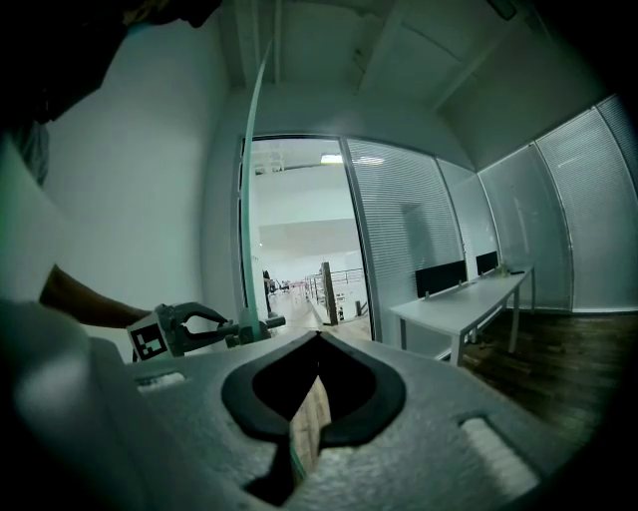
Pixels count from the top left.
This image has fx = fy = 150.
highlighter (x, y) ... No highlighter visible.
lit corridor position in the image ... (299, 269)
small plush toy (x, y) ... No small plush toy visible.
